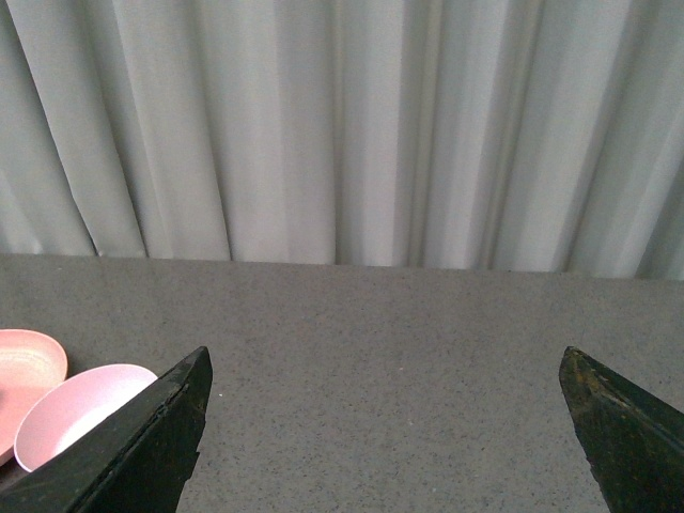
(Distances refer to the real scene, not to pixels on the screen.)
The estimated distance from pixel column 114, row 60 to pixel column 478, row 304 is 597 millimetres.
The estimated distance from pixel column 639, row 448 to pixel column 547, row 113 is 617 millimetres.
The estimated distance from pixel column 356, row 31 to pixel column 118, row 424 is 574 millimetres.
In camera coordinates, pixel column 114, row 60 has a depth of 562 millimetres.
